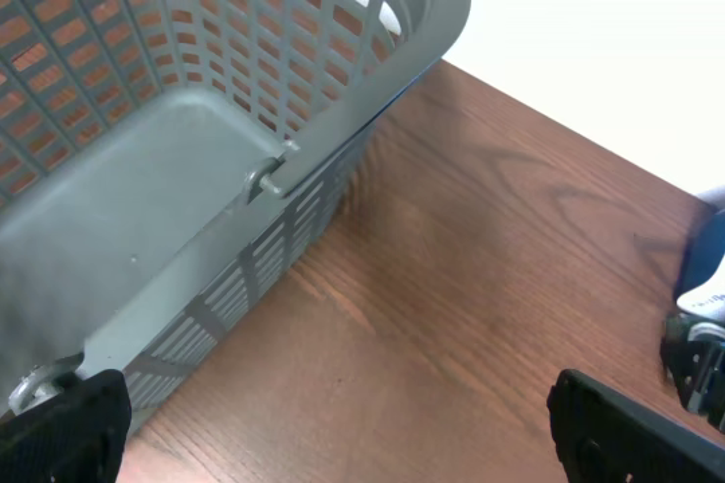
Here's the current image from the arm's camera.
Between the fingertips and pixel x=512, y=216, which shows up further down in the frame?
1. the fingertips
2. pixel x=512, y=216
1.
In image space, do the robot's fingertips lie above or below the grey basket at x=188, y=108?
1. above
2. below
2.
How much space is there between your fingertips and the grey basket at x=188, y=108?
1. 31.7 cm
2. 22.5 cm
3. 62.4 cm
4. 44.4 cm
4.
